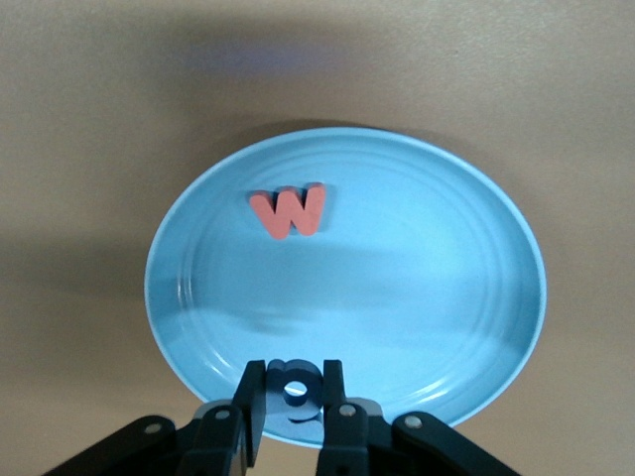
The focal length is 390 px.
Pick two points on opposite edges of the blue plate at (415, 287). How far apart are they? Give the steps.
Actual span ~ 18.2 cm
Edge pixels: (151, 249), (545, 293)
Span in pixels = sqrt((545 - 151)**2 + (293 - 249)**2) = 396 px
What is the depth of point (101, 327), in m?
0.24
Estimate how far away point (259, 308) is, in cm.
21.7
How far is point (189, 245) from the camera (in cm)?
19.2
